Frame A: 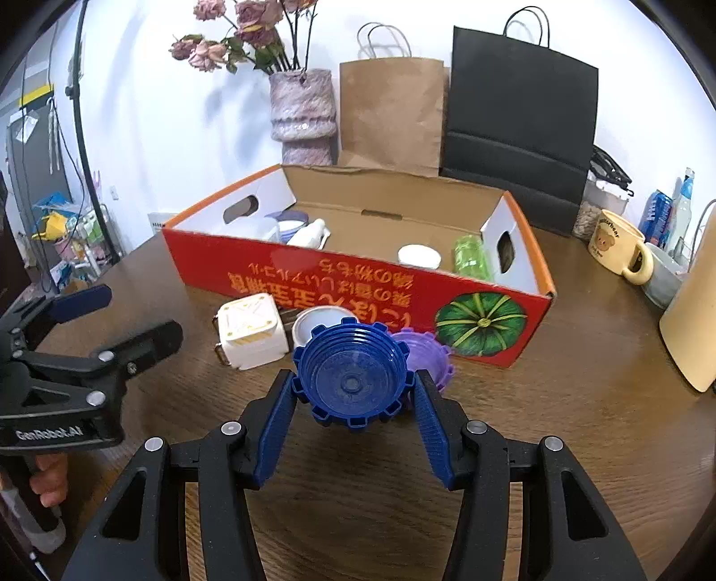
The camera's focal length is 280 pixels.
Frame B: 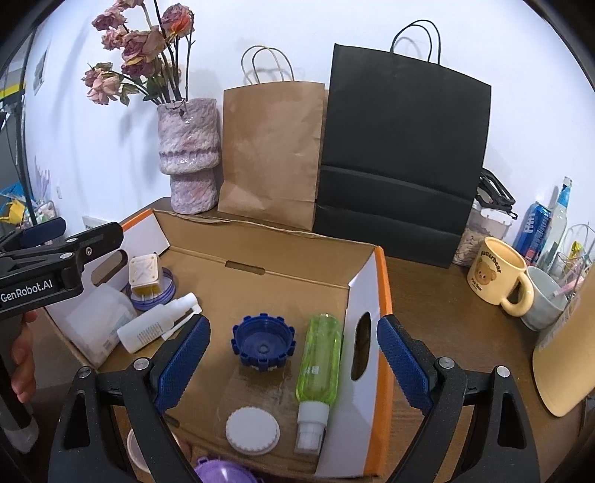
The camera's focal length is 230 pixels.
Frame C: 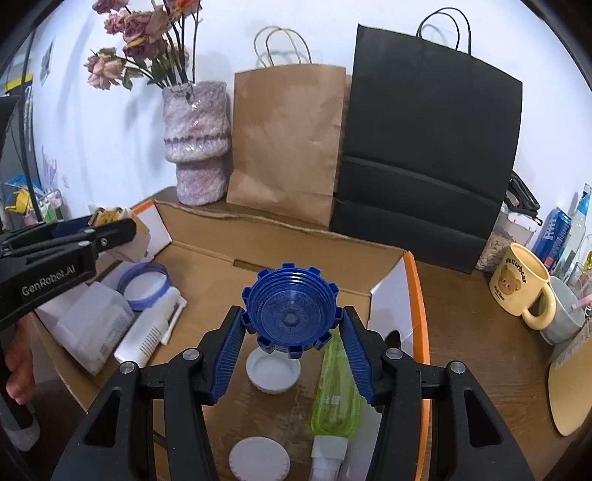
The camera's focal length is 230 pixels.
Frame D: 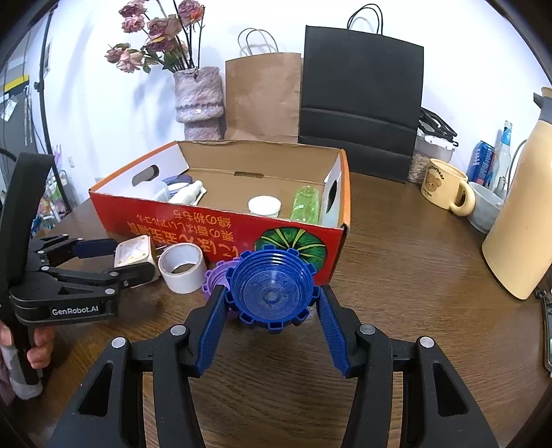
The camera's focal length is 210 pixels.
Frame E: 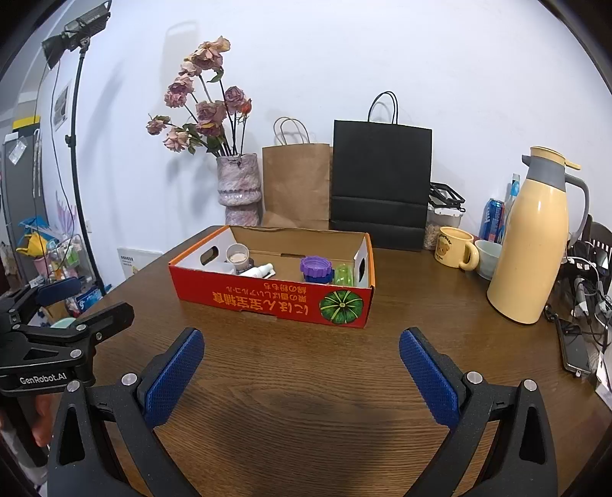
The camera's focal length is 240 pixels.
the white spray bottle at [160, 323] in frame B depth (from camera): 18.9 centimeters.
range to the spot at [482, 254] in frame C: 27.7 centimeters.
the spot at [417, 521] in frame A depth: 10.5 centimeters.
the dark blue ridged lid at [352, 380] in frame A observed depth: 12.1 centimeters.
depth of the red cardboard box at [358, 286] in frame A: 17.3 centimeters.
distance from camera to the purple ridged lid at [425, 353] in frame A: 16.7 centimeters.
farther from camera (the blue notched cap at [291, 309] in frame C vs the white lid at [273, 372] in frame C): The white lid.
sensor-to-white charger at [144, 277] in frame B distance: 22.0 centimeters.
